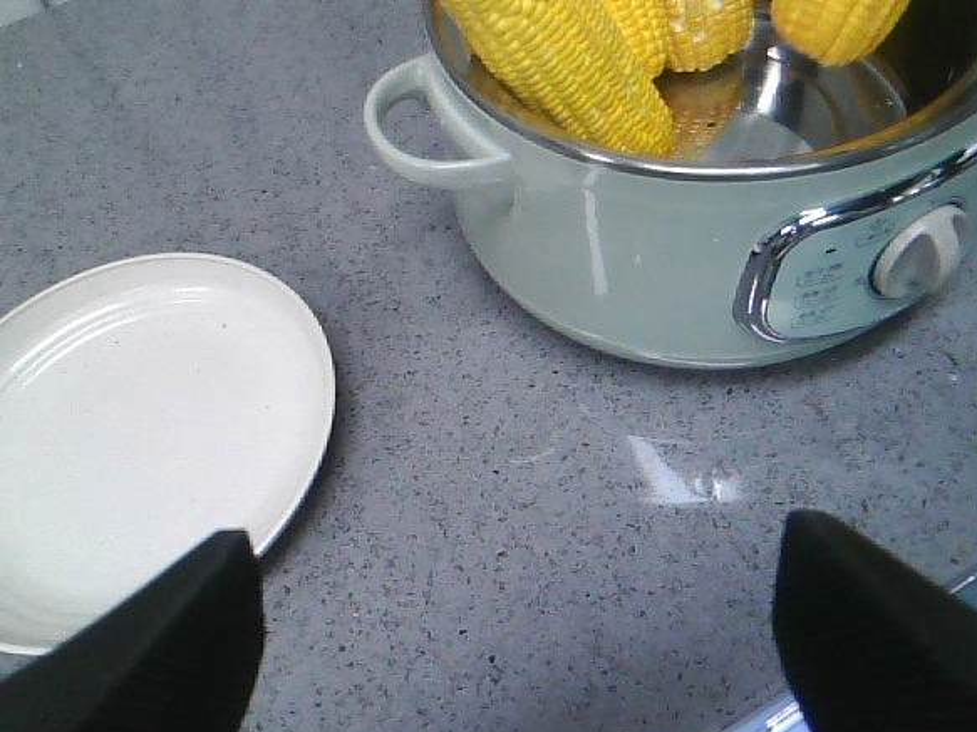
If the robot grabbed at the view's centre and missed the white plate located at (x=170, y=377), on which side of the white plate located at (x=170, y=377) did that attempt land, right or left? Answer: right
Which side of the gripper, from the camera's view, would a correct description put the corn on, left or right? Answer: right
